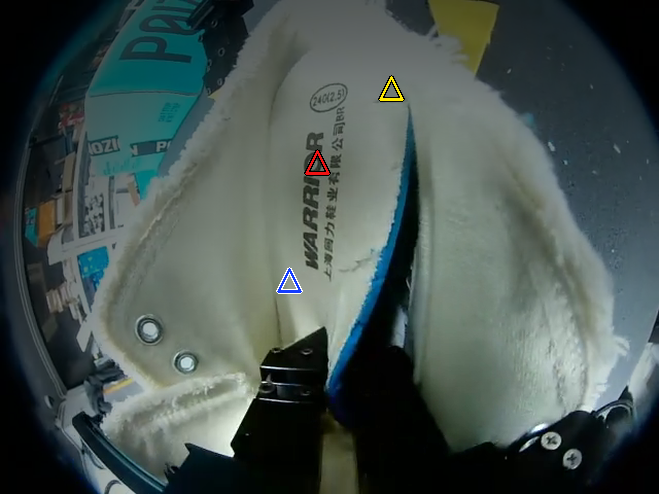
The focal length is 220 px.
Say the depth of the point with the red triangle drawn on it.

about 7.5 centimeters

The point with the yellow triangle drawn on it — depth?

about 5.2 centimeters

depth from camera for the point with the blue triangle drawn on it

about 9.6 centimeters

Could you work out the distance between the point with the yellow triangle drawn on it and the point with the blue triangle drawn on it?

about 8.6 centimeters

